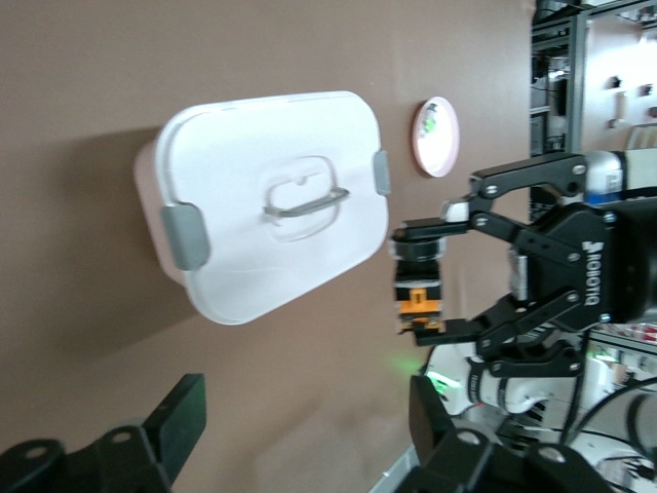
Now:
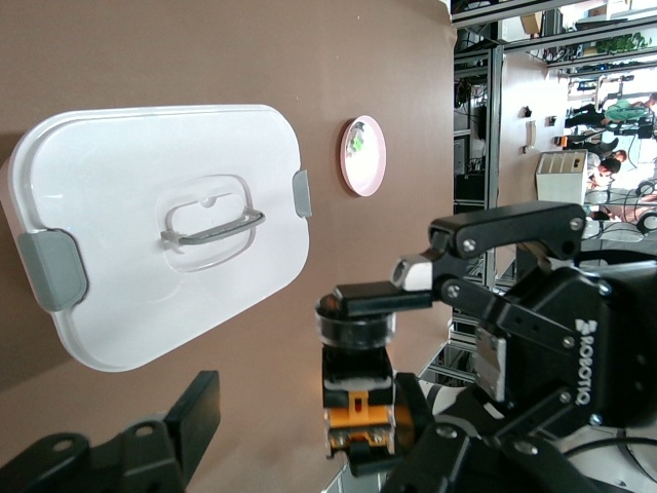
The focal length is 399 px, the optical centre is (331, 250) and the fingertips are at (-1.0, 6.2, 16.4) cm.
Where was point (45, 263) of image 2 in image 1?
[180, 231]
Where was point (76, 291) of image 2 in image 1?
[202, 254]
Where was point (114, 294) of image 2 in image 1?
[229, 258]
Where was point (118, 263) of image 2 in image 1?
[231, 232]
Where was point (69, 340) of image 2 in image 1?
[195, 295]
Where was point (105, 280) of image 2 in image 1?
[222, 246]
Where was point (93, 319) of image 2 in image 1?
[214, 279]
